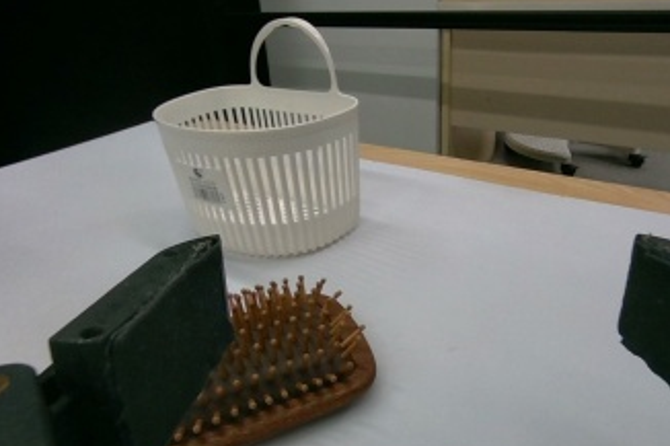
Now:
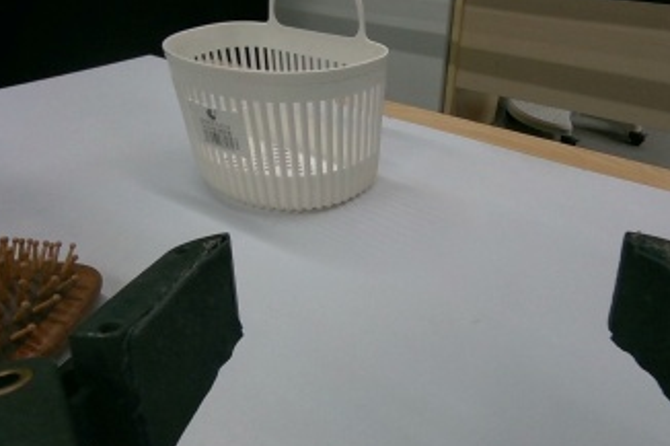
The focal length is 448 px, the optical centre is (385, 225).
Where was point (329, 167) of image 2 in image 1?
[311, 212]
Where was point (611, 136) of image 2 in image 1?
[611, 160]
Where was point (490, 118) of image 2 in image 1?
[488, 152]
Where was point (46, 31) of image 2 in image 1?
[60, 106]
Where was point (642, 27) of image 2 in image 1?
[624, 55]
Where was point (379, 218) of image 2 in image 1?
[362, 258]
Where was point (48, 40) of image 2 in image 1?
[62, 114]
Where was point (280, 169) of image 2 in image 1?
[265, 218]
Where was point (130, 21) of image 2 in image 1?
[138, 90]
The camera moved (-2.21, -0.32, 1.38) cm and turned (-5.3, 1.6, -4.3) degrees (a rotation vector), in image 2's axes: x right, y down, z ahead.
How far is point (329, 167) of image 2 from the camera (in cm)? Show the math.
Match in image 1: (311, 212)
Lens distortion: small
With the camera's turn undone = (311, 212) rotated by (5.3, -1.6, 4.3) degrees = (300, 164)
Disparity in x = 300 − 329 = -29 px
Pixels from centre = 300 − 385 = -85 px
Depth = (focal length × move right − pixels from centre × move ahead) / disparity = (448 × (-2.21) − (-85) × 1.38) / (-29) = (-990.08 − (-117.3)) / (-29) = -872.78 / (-29) = 30.1 cm
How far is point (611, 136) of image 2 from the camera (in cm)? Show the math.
Match in image 1: (611, 160)
Lens distortion: small
With the camera's turn undone = (611, 160) rotated by (5.3, -1.6, 4.3) degrees = (605, 135)
Disparity in x = 605 − 611 = -6 px, too small to triangulate
Depth by eye ≈ 196.1 cm
